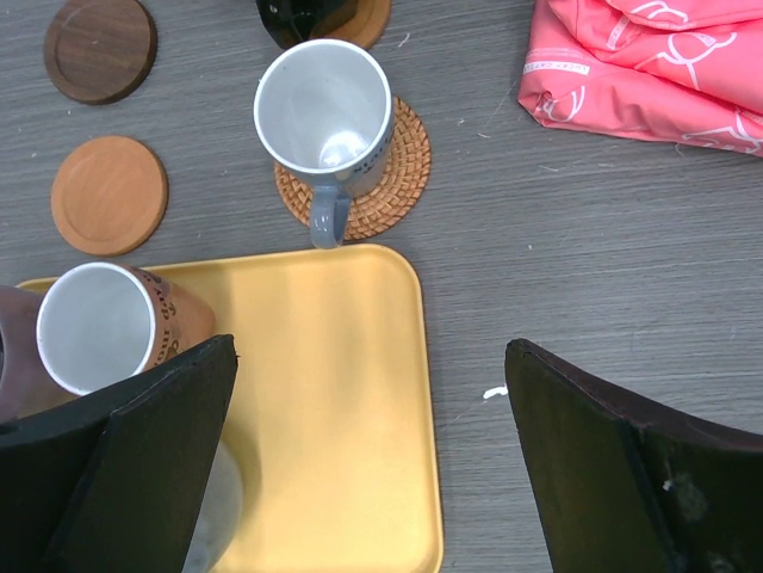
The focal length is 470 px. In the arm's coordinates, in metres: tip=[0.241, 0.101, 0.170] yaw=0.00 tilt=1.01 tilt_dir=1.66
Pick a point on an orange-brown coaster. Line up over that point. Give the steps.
Orange-brown coaster: pixel (110, 185)
Where the gripper would land: (406, 349)
Gap right in the picture ≈ -0.212 m
Gap up in the picture ≈ 0.117 m
Picture right, in the arm's axes = (cos(yaw), sin(yaw)) = (cos(0.00), sin(0.00)) = (1.000, 0.000)
Picture up, in the arm's axes = (-sin(yaw), cos(yaw)) = (0.000, 1.000)
Move = gap right · picture right + gap up · picture up = -0.212 · (1.000, 0.000) + 0.117 · (0.000, 1.000) = (-0.212, 0.117) m
Goal = tip + move = (0.241, 0.101) + (-0.212, 0.117) = (0.029, 0.218) m
Length of the move = √((-0.212)² + 0.117²) = 0.242 m
Lined up already (within 0.02 m)? 0.242 ≥ 0.02, so no
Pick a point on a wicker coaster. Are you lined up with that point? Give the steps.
Wicker coaster: pixel (374, 211)
Where the gripper would land: (406, 349)
Gap right in the picture ≈ -0.019 m
Gap up in the picture ≈ 0.090 m
Picture right, in the arm's axes = (cos(yaw), sin(yaw)) = (cos(0.00), sin(0.00)) = (1.000, 0.000)
Picture up, in the arm's axes = (-sin(yaw), cos(yaw)) = (0.000, 1.000)
Move = gap right · picture right + gap up · picture up = -0.019 · (1.000, 0.000) + 0.090 · (0.000, 1.000) = (-0.019, 0.090) m
Goal = tip + move = (0.241, 0.101) + (-0.019, 0.090) = (0.222, 0.191) m
Length of the move = √((-0.019)² + 0.090²) = 0.092 m
Lined up (within 0.02 m)? 0.092 ≥ 0.02, so no
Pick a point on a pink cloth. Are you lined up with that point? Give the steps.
Pink cloth: pixel (658, 71)
Where the gripper would land: (406, 349)
Gap right in the picture ≈ 0.149 m
Gap up in the picture ≈ 0.156 m
Picture right, in the arm's axes = (cos(yaw), sin(yaw)) = (cos(0.00), sin(0.00)) = (1.000, 0.000)
Picture up, in the arm's axes = (-sin(yaw), cos(yaw)) = (0.000, 1.000)
Move = gap right · picture right + gap up · picture up = 0.149 · (1.000, 0.000) + 0.156 · (0.000, 1.000) = (0.149, 0.156) m
Goal = tip + move = (0.241, 0.101) + (0.149, 0.156) = (0.390, 0.257) m
Length of the move = √(0.149² + 0.156²) = 0.216 m
Lined up (within 0.02 m)? 0.216 ≥ 0.02, so no
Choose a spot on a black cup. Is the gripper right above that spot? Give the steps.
Black cup: pixel (292, 23)
Where the gripper would land: (406, 349)
Gap right in the picture ≈ -0.050 m
Gap up in the picture ≈ 0.167 m
Picture right, in the arm's axes = (cos(yaw), sin(yaw)) = (cos(0.00), sin(0.00)) = (1.000, 0.000)
Picture up, in the arm's axes = (-sin(yaw), cos(yaw)) = (0.000, 1.000)
Move = gap right · picture right + gap up · picture up = -0.050 · (1.000, 0.000) + 0.167 · (0.000, 1.000) = (-0.050, 0.167) m
Goal = tip + move = (0.241, 0.101) + (-0.050, 0.167) = (0.191, 0.268) m
Length of the move = √((-0.050)² + 0.167²) = 0.174 m
Lined up (within 0.02 m)? 0.174 ≥ 0.02, so no
